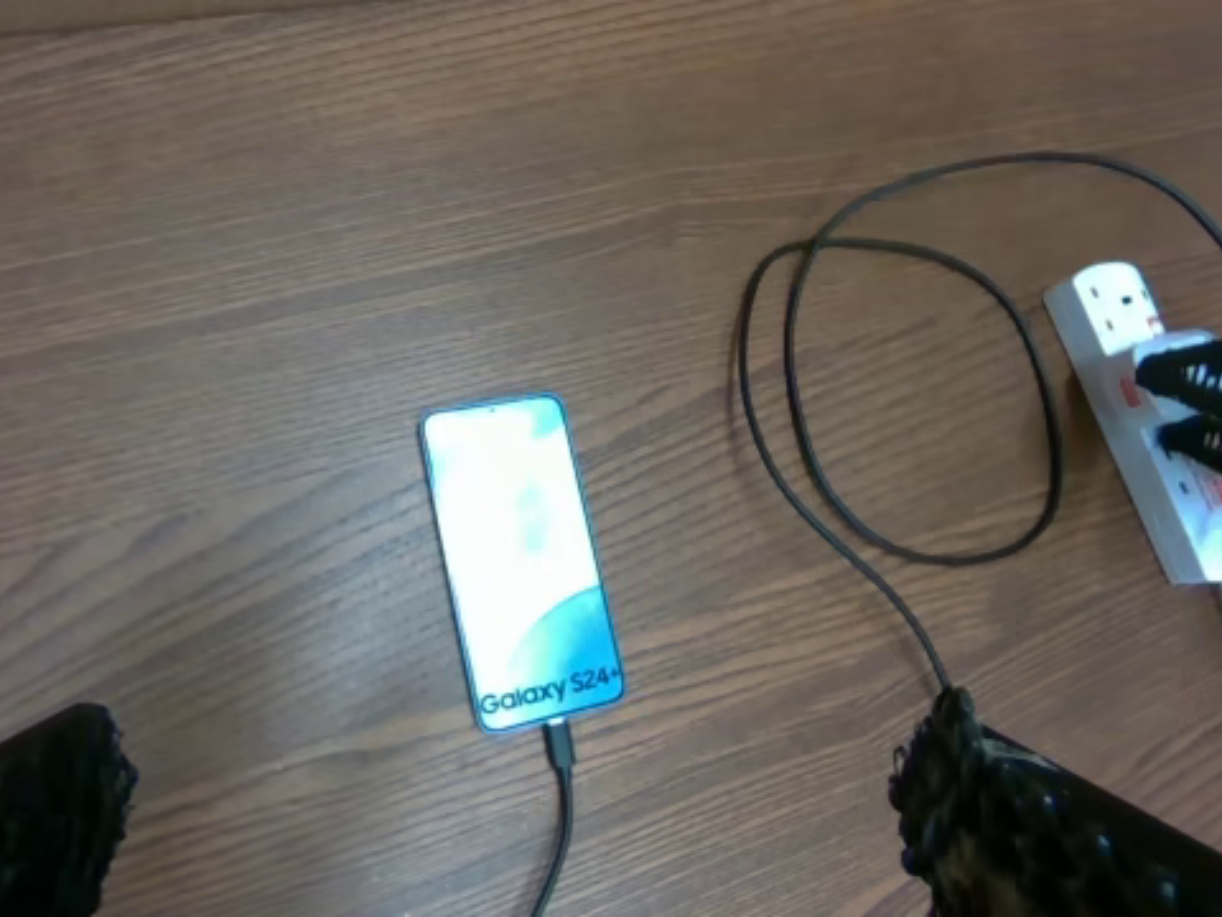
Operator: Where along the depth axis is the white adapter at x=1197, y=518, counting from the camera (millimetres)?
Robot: Depth: 499 millimetres.
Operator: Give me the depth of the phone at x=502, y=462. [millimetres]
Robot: 415 millimetres, roughly.
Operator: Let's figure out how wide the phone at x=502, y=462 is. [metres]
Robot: About 0.075 metres.
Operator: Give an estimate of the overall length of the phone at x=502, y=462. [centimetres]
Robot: I'd say 15.7 centimetres.
